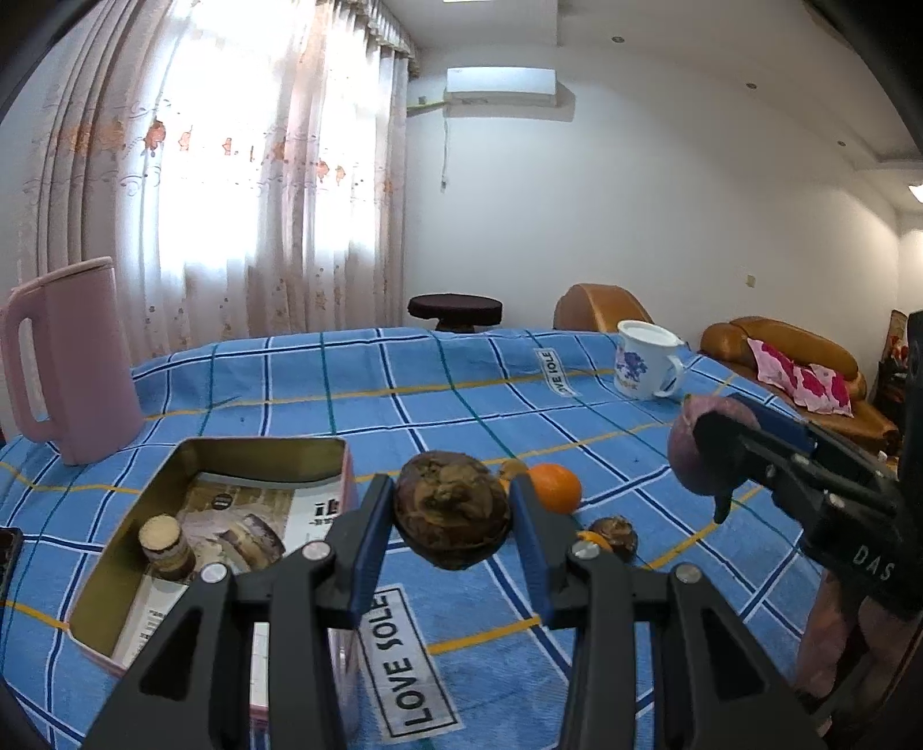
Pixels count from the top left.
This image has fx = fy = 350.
> Would a finger opening of 6 centimeters be too small for the dark brown wrinkled fruit @ (453, 514)? Reply YES or NO.
NO
> Which way must the blue checked cloth @ (398, 392) move to reach the small orange @ (559, 490), left or right?
right
> Could you work out how the dark brown wrinkled fruit @ (453, 514) must move to reach the blue checked cloth @ (398, 392), in terms of the camera's left/right, up/down and forward/back?
6.4 centimeters left, 3.9 centimeters up, 32.1 centimeters forward
> quick depth q: does the dark brown wrinkled fruit @ (453, 514) need to go farther from the cam or closer to the cam to get to the small orange @ (559, 490)?
farther
